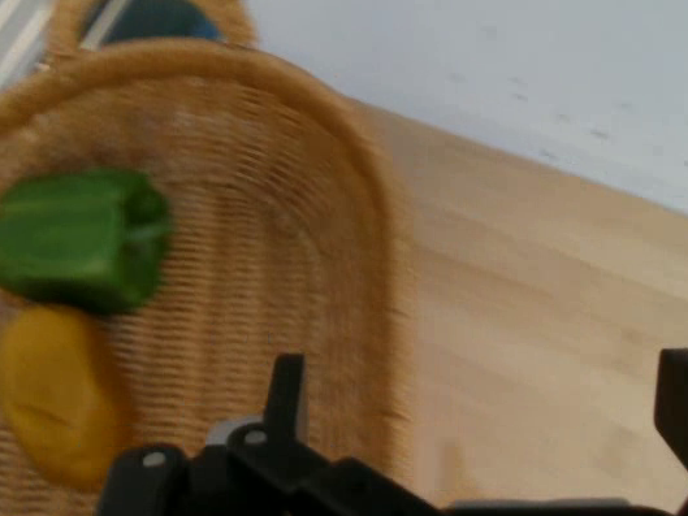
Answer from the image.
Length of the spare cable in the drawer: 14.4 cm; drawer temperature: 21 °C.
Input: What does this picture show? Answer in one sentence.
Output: A wicker basket holding a green pepper and a rounded yellow item sits on a light wooden surface, with parts of a black gripper in view.
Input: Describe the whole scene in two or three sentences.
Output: A woven tan basket on the left holds a green pepper and a smooth yellow-orange object. It rests on a pale wooden surface, with a whitish surface with small dark marks at the top right. Black gripper parts reach in from the bottom and right edges.
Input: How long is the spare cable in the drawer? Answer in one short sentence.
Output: The spare cable is 14.4 cm long.
Input: depth from camera for the surface at x=446, y=337
(Unit: mm) No need to be exact.
Output: That's 416 millimeters.
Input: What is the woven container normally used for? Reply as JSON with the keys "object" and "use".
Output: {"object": "wicker basket", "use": "holding or carrying things such as fruit and vegetables"}
